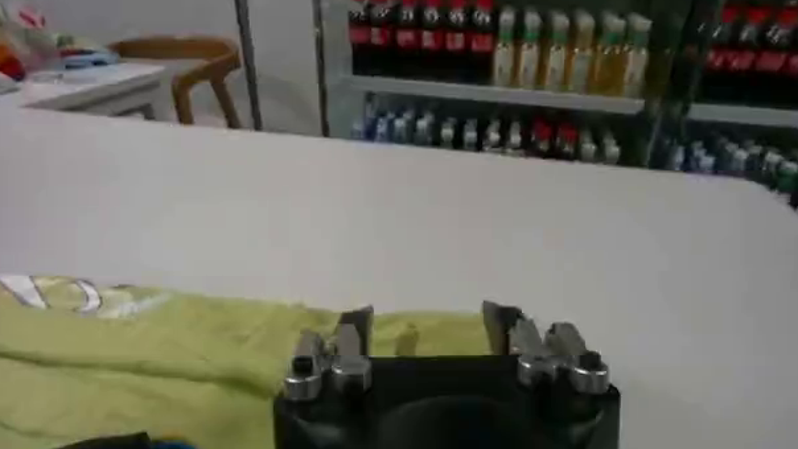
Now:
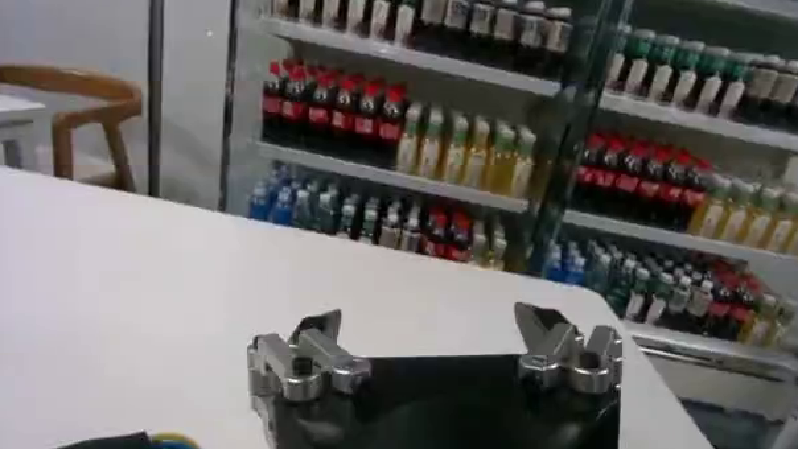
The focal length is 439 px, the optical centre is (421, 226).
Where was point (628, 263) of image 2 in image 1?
[769, 158]
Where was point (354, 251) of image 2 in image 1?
[474, 164]
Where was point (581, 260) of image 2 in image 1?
[710, 160]
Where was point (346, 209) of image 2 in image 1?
[445, 133]
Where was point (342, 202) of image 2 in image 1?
[440, 127]
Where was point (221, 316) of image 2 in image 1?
[363, 232]
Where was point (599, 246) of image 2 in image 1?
[731, 142]
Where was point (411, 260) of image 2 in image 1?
[534, 168]
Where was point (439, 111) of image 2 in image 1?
[535, 11]
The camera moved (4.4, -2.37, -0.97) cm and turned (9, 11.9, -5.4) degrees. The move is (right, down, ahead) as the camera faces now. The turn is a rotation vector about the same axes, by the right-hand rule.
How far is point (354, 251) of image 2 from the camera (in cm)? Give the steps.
Same point in image 1: (474, 164)
Lens distortion: small
Without the rotation = (474, 164) rotated by (-9, -11.9, 5.4) degrees = (385, 235)
Disparity in x = 385 - 354 = 31 px
Pixels from centre = 385 - 421 = -36 px
Depth = (focal length * move right - pixels from centre * move ahead) / disparity = (439 * 4.4 - (-36) * (-0.97)) / 31 = (1931.6 - 34.92) / 31 = 1896.68 / 31 = 61.2 cm
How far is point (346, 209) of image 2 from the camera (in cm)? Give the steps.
Same point in image 1: (445, 133)
Lens distortion: small
Without the rotation = (445, 133) rotated by (-9, -11.9, 5.4) degrees = (359, 201)
Disparity in x = 359 - 346 = 13 px
Pixels from centre = 359 - 421 = -62 px
Depth = (focal length * move right - pixels from centre * move ahead) / disparity = (439 * 4.4 - (-62) * (-0.97)) / 13 = (1931.6 - 60.14) / 13 = 1871.46 / 13 = 144.0 cm
